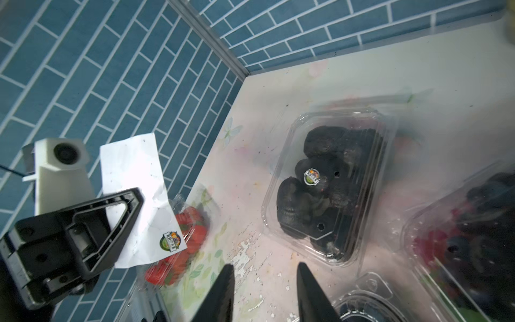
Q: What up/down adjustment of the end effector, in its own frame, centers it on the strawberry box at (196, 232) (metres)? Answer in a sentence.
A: The gripper's vertical error to the strawberry box at (196, 232), expressed in its own frame, is 0.254 metres down.
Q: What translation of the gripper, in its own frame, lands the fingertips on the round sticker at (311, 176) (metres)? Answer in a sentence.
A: The TCP reaches the round sticker at (311, 176) after a tool-frame translation of 0.070 metres to the right, 0.036 metres down and 0.158 metres forward.
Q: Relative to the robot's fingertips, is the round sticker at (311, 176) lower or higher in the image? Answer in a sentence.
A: In the image, the round sticker at (311, 176) appears higher than the robot's fingertips.
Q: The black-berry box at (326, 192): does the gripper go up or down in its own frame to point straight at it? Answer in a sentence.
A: In the gripper frame, pointing straight at the black-berry box at (326, 192) requires the gripper to move down.
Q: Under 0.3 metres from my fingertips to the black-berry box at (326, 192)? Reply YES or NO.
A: YES
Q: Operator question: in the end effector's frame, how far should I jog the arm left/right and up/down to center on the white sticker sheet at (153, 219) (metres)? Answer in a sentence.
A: Move the gripper 0.094 metres to the left and 0.020 metres down.
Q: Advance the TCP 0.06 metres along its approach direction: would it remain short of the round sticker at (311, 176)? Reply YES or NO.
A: YES
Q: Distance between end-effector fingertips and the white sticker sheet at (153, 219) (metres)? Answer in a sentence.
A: The gap is 0.112 metres.
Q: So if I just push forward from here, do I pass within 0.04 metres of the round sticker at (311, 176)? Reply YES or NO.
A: NO
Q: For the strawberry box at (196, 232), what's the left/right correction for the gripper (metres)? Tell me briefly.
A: 0.163 metres to the left, roughly.
